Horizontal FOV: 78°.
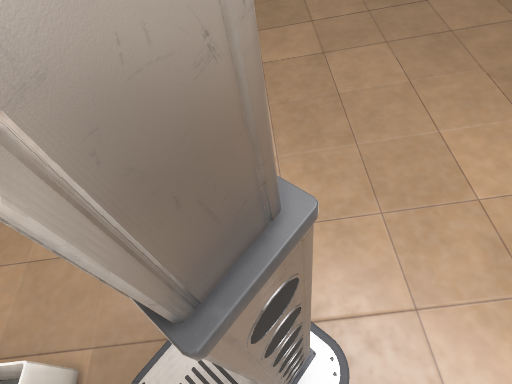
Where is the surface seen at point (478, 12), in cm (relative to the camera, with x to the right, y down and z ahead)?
(129.4, -104.4, 184.7)

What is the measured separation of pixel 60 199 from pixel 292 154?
4.560 feet

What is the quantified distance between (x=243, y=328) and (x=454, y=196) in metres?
1.273

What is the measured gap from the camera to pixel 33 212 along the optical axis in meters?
0.072

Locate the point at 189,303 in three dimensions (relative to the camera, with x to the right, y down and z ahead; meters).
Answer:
(-0.033, 0.055, 0.156)

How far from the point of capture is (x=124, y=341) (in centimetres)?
107.8

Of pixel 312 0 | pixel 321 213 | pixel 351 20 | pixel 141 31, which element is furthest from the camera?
pixel 312 0

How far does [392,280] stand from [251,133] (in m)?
1.100

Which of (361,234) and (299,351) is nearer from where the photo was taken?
(299,351)

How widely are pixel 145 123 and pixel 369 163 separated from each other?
4.506 ft

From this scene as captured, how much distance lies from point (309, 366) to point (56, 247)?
2.603ft

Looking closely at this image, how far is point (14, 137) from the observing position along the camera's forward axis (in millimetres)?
63

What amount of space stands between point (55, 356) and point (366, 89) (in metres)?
1.730

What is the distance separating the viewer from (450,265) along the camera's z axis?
1.074 metres

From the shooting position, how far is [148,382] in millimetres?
775

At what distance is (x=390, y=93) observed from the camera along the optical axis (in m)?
1.572

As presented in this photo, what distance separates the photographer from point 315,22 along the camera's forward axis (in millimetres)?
2020

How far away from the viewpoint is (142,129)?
84mm

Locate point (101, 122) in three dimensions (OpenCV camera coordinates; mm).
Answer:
(-36, -16, 74)

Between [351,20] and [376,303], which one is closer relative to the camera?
[376,303]

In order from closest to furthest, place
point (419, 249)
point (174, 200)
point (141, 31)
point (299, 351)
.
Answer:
1. point (141, 31)
2. point (174, 200)
3. point (299, 351)
4. point (419, 249)

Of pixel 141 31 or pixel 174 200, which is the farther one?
pixel 174 200

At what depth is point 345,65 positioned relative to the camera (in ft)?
5.710
